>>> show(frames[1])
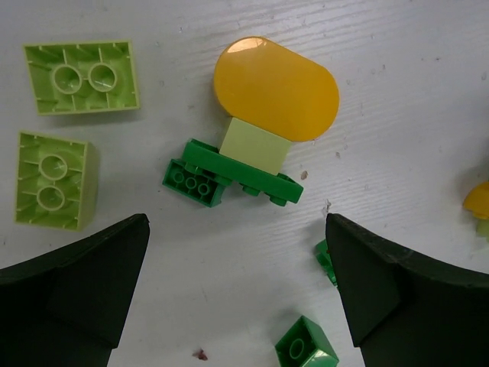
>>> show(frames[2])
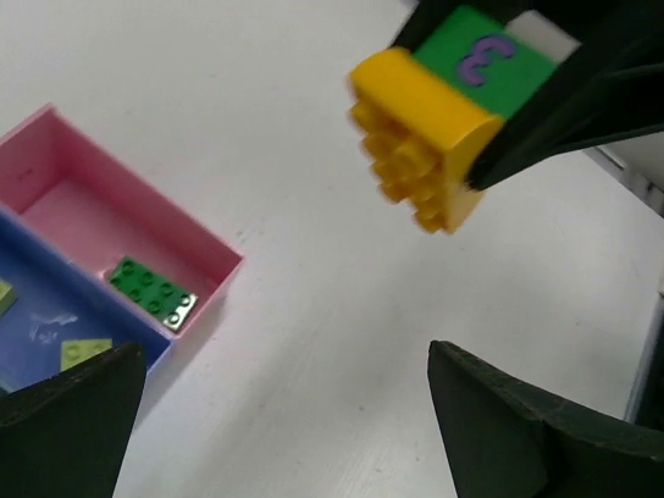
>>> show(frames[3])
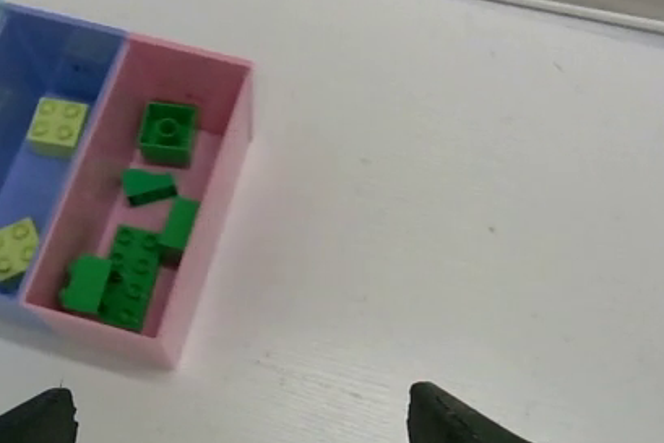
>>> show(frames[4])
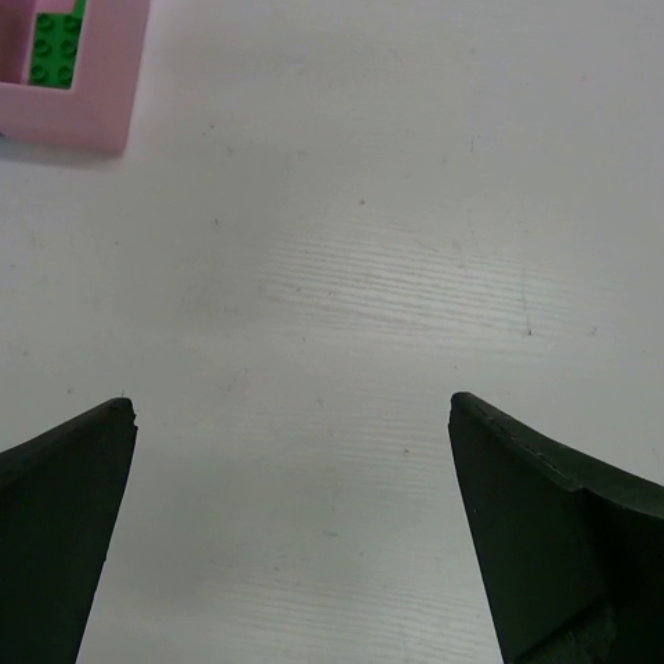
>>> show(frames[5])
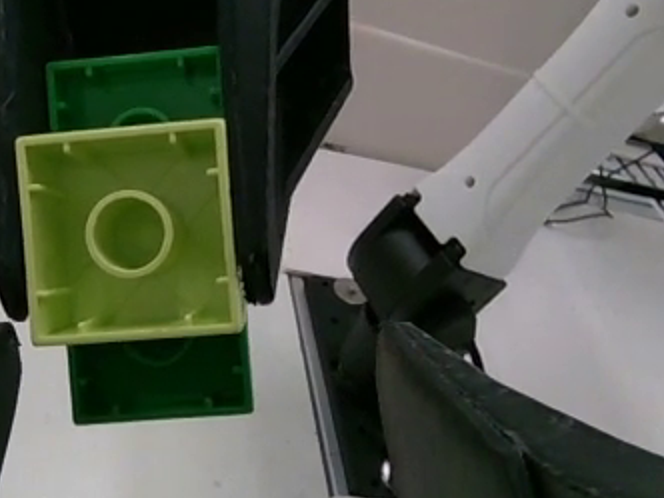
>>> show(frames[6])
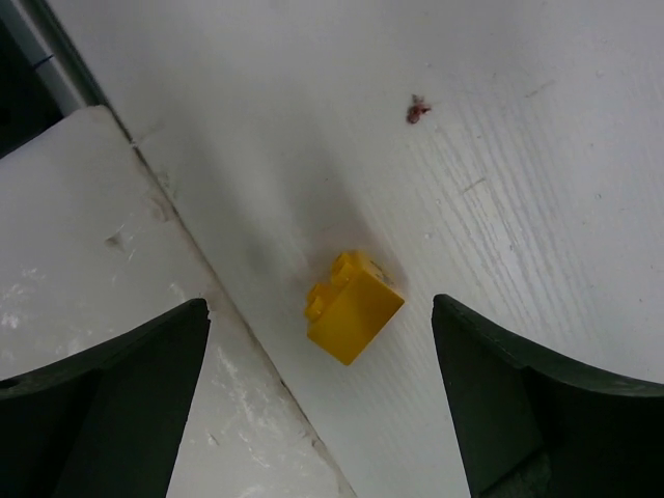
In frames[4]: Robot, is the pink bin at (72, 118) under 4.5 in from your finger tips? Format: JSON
{"result": false}
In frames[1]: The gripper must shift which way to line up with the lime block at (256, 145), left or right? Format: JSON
{"result": "right"}
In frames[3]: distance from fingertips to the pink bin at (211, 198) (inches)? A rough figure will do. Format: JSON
{"result_in": 8}
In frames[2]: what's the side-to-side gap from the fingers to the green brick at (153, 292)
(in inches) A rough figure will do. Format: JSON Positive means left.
{"left_in": 4}
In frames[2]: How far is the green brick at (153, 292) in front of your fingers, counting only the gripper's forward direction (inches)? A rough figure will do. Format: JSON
{"result_in": 6}
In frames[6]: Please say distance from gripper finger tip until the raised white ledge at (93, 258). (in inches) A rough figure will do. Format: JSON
{"result_in": 4}
